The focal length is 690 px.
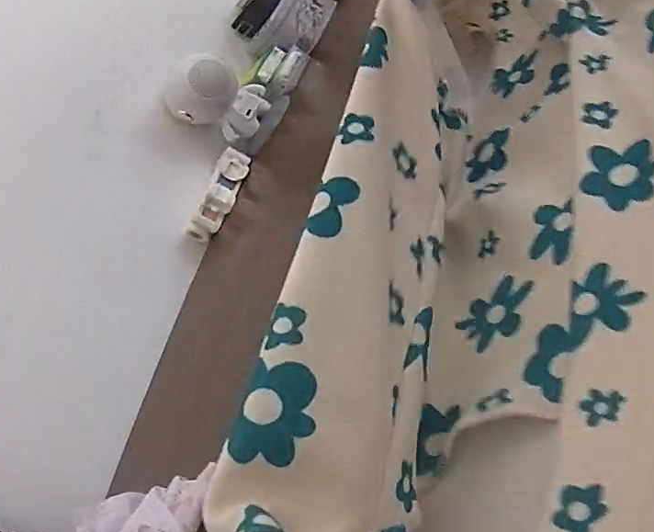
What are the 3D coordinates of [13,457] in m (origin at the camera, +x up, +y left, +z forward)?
(-0.179, 0.313, 0.609)

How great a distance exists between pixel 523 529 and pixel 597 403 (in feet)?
0.14

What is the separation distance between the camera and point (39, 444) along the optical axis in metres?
0.63

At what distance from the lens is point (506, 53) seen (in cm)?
34.3

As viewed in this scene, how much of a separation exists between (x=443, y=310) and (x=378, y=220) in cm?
7.7

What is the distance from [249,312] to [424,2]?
287 millimetres

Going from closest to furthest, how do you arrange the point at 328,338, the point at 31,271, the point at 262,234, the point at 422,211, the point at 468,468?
the point at 328,338
the point at 468,468
the point at 422,211
the point at 262,234
the point at 31,271

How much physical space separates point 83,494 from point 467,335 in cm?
52.2

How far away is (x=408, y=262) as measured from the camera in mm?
228

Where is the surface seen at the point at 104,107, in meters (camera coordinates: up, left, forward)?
(0.193, 0.251, 0.753)

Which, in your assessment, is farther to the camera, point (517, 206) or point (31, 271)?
point (31, 271)

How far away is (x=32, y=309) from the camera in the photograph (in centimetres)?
65.9

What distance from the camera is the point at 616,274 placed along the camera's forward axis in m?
0.20

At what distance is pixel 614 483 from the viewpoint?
0.16 metres

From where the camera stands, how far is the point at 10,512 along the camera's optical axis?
0.59 metres

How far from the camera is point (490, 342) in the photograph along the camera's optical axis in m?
0.24

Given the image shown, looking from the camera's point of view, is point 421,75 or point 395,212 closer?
point 395,212

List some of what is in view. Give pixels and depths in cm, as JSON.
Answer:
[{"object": "cream floral garment", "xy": [607, 287], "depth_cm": 19.8}]
